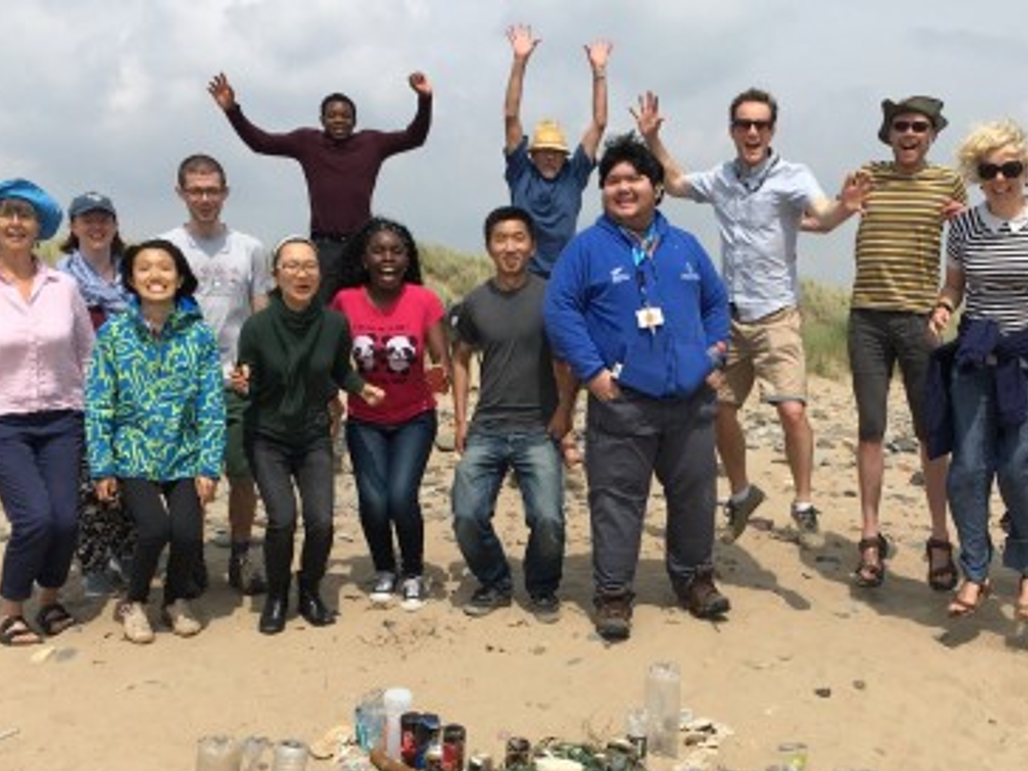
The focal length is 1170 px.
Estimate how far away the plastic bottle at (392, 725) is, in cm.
468.0
